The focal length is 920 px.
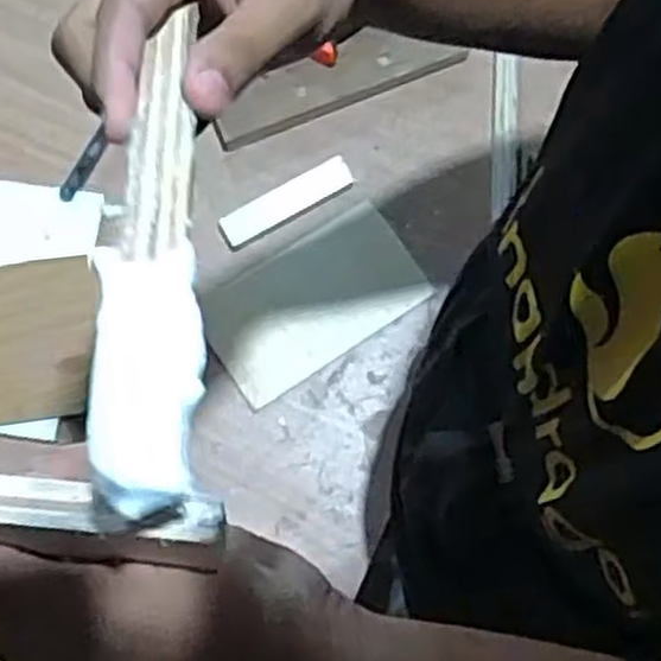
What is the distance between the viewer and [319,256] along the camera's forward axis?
774mm

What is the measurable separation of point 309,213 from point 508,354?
0.371 m

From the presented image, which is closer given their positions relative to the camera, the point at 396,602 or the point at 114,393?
the point at 114,393

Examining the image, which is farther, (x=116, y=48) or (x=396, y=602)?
(x=396, y=602)

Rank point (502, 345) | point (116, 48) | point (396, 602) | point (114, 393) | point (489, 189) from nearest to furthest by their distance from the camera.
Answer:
point (114, 393), point (116, 48), point (502, 345), point (396, 602), point (489, 189)

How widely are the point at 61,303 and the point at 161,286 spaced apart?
528mm

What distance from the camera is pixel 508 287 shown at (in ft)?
1.432

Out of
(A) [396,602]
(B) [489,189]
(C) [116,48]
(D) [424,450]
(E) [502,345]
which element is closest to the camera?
(C) [116,48]

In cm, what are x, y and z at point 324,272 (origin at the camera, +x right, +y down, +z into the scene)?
(-0.5, -4.9, 77.1)

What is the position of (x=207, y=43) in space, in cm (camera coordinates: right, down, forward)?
(-4.1, -9.4, 29.8)

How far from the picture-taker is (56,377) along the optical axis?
0.729m

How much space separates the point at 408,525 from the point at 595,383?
0.250m

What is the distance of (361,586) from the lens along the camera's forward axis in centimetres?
71.7

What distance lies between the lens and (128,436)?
219 mm

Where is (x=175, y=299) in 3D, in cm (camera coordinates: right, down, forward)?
(-4.2, -0.8, 24.5)

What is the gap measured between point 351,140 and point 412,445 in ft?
1.070

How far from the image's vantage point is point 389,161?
79.3cm

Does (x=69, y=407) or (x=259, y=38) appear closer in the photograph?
(x=259, y=38)

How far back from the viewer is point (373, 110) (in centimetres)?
79.4

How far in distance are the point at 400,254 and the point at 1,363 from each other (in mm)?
341

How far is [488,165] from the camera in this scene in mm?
794

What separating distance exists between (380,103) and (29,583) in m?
0.621

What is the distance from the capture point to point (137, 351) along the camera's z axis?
235mm
